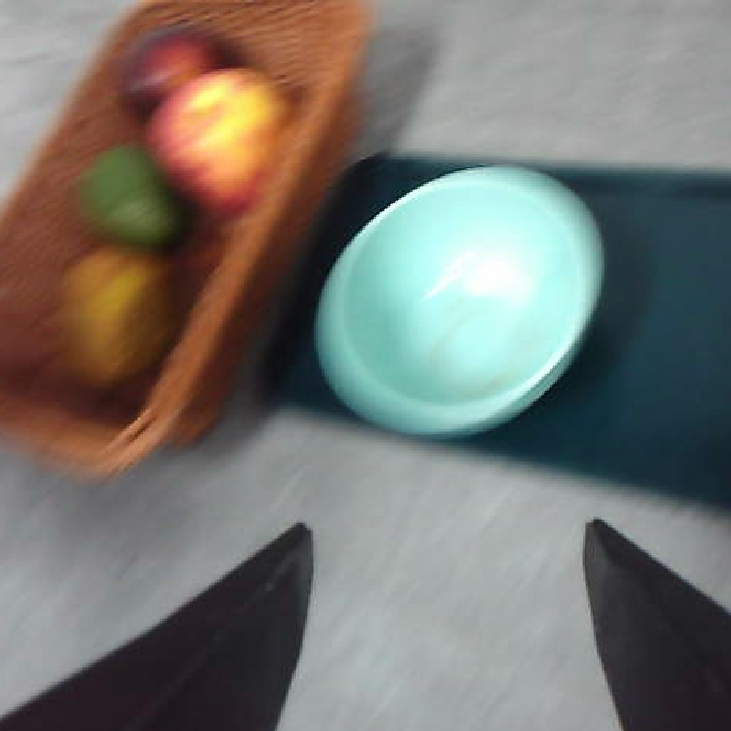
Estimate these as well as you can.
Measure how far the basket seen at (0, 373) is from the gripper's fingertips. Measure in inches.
approximately 16.0 inches
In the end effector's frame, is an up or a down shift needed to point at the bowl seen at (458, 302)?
down
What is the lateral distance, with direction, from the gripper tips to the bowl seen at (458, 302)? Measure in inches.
right 0.3 inches
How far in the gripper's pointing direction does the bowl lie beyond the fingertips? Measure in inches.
approximately 10.0 inches
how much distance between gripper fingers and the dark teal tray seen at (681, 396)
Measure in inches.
approximately 8.7 inches
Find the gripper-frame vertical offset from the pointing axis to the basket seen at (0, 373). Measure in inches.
down 3.2 inches
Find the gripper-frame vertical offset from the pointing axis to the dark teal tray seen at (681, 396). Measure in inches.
down 2.0 inches
